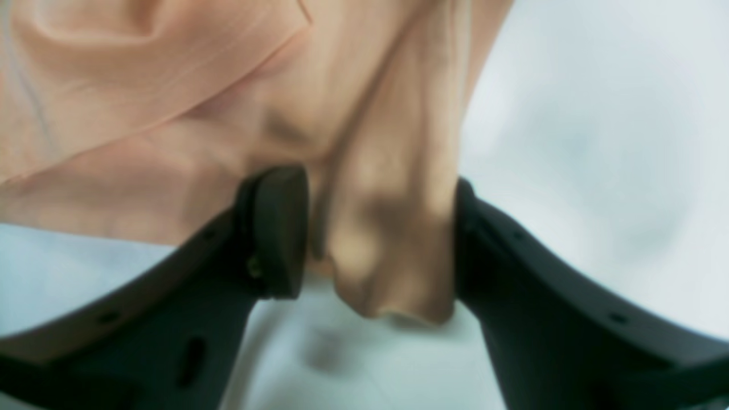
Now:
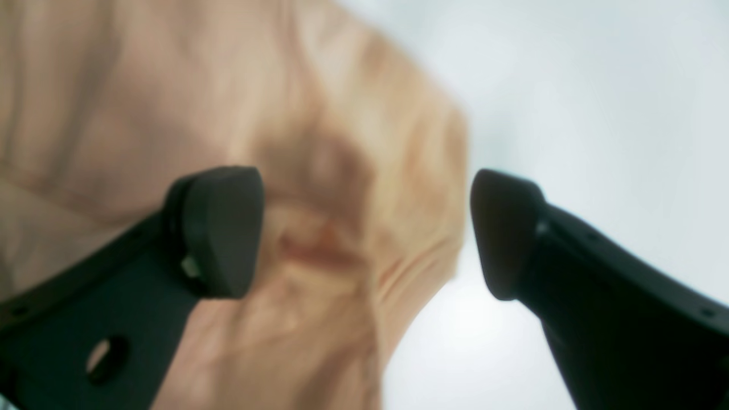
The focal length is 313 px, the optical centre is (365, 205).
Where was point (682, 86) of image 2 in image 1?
out of view
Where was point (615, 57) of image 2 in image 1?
out of view
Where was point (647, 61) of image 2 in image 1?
out of view
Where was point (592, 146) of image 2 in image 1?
out of view
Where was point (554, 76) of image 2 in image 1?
out of view
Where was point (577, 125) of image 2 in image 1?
out of view
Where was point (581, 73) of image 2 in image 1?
out of view
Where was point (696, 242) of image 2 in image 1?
out of view
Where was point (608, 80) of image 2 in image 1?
out of view
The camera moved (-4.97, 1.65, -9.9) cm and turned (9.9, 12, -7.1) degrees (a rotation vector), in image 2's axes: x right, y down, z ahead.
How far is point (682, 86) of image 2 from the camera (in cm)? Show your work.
Same point in image 1: out of view, so can't triangulate
Depth by eye ~ 23.3 cm
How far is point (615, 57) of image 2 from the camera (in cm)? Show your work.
Same point in image 1: out of view, so can't triangulate
Depth by eye ~ 22.9 cm
